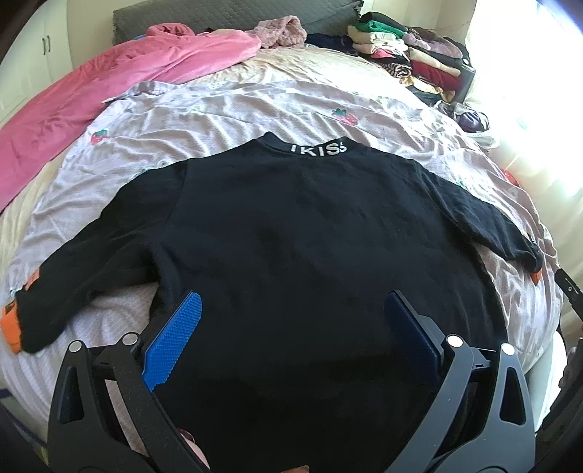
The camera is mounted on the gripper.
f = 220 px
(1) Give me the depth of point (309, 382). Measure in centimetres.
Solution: 14.2
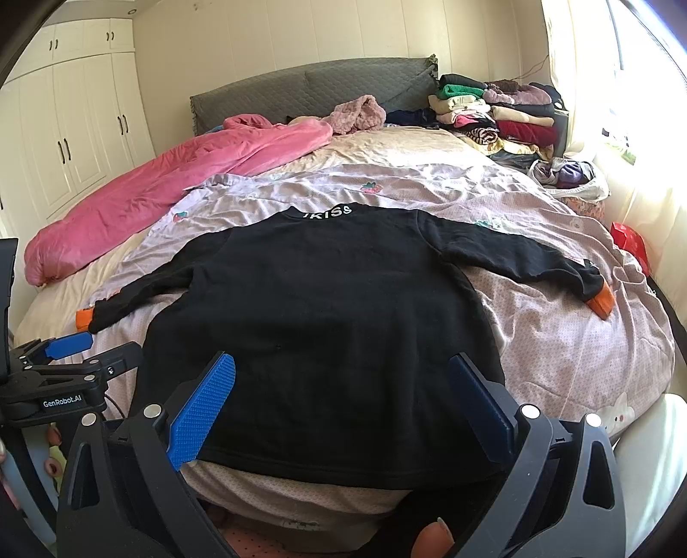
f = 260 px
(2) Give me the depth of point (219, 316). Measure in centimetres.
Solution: 29.5
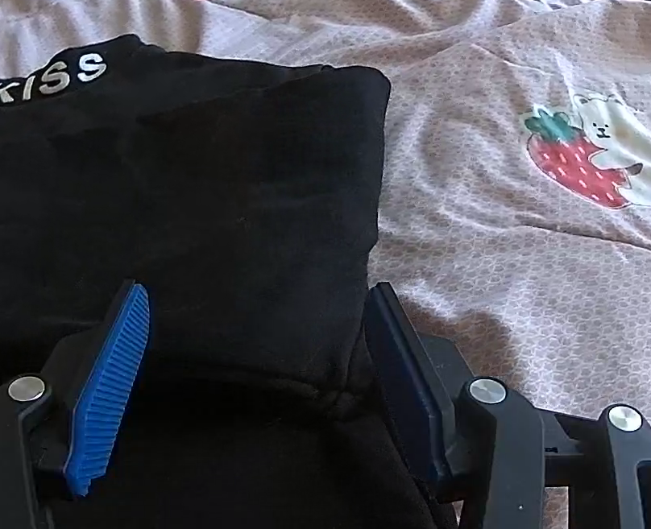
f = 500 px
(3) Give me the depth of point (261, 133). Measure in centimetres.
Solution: 20.7
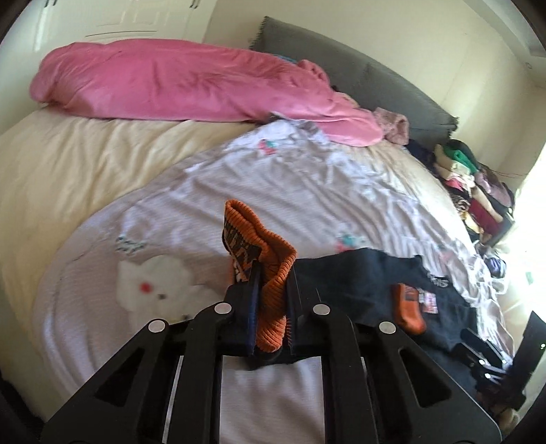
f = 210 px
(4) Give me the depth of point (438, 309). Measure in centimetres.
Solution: 30.3
